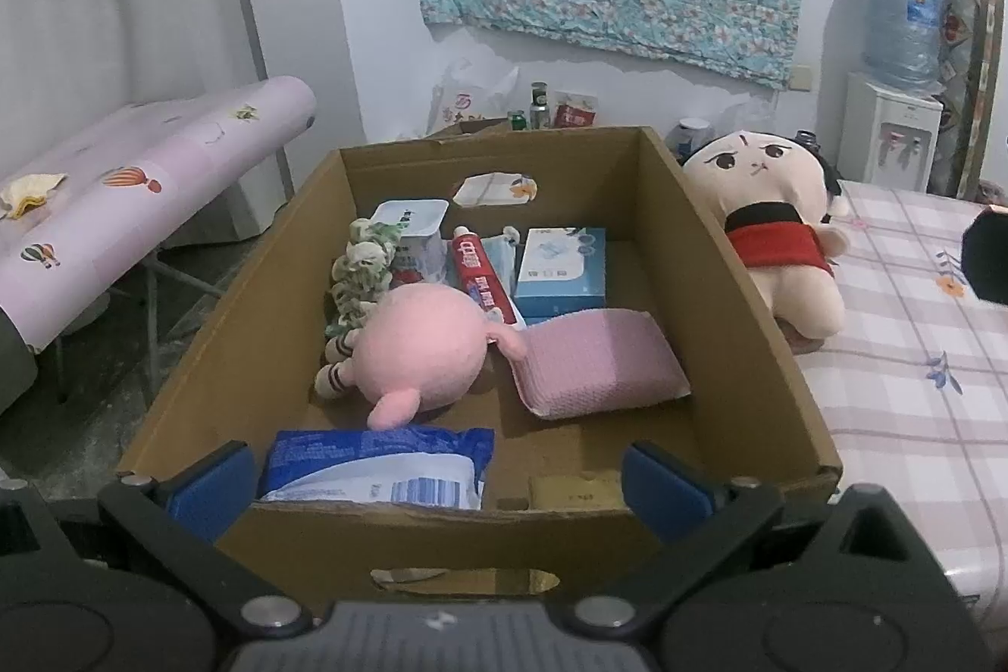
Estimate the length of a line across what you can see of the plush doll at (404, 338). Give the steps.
Real span ≈ 6.8 cm
Endpoints: (380, 300), (446, 405)
Span in the image = √((446 - 380)² + (405 - 300)²) = 124 px
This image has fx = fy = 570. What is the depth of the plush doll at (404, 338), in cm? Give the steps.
Depth = focal length × real span / span in the image = 570 × 6.8 / 124 = 31.3 cm
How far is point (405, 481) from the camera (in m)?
0.242
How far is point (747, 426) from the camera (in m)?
0.223
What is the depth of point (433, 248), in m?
0.400
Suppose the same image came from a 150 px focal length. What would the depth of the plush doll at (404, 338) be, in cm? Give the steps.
Depth = focal length × real span / span in the image = 150 × 6.8 / 124 = 8.2 cm
